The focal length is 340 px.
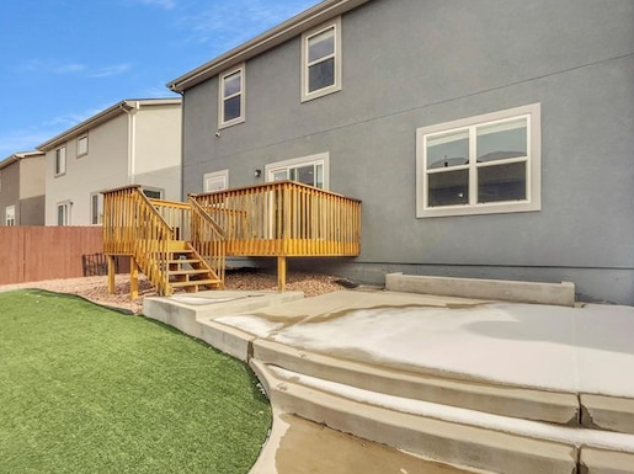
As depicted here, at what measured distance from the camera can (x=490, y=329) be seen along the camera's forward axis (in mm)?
3881

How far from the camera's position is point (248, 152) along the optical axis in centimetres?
1013

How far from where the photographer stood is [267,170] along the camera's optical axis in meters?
9.59

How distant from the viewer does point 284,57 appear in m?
9.37

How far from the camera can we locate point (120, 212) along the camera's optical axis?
7.19 m

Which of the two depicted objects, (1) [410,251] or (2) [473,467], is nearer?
(2) [473,467]

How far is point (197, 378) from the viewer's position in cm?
335

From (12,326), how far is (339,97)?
7.59 m

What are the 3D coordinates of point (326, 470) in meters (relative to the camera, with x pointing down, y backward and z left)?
(1.45, -2.15, -0.06)

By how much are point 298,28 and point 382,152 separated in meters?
4.22

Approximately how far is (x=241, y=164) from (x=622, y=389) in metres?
9.59

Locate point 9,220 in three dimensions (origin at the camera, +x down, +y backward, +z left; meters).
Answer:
(-1.07, -22.48, 19.82)

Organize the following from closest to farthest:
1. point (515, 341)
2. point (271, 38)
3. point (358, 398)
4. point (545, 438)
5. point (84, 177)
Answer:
point (545, 438) < point (358, 398) < point (515, 341) < point (271, 38) < point (84, 177)

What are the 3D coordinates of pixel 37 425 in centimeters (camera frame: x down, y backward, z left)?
(142, -265, 211)

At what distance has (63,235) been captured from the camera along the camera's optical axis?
11.8 m

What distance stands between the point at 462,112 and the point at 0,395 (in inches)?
302

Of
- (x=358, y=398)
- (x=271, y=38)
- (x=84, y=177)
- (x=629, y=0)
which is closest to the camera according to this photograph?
(x=358, y=398)

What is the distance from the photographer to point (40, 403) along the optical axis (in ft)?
9.71

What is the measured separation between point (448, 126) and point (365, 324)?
457cm

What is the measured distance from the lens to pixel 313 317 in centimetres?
475

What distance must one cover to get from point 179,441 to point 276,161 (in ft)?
25.7

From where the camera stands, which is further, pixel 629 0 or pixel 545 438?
pixel 629 0
